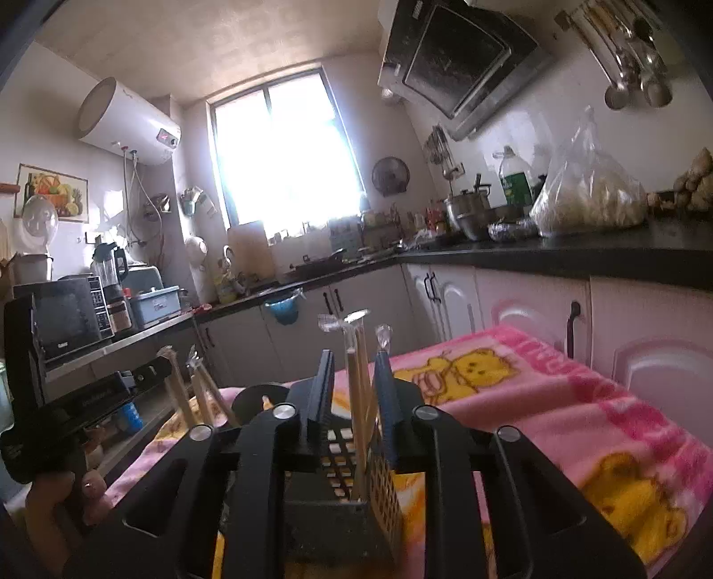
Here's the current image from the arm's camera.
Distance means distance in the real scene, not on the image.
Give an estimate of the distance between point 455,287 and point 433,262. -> 14 centimetres
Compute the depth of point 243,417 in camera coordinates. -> 20 centimetres
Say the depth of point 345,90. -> 190 centimetres
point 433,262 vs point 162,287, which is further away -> point 162,287
